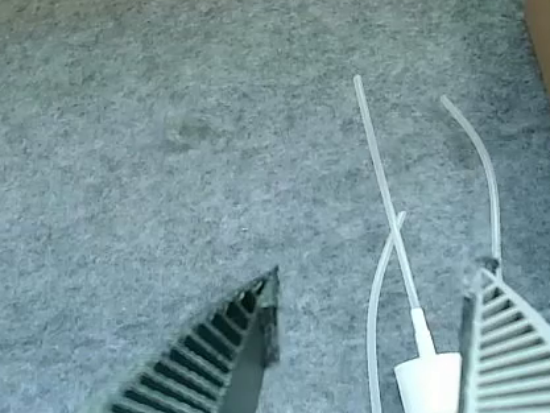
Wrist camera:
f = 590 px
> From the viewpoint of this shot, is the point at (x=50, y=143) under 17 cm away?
no
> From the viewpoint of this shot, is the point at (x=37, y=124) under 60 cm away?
yes
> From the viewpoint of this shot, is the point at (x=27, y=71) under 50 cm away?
yes
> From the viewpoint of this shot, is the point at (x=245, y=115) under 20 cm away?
no
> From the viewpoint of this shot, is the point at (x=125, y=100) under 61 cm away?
yes
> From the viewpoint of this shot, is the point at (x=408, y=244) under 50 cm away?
yes
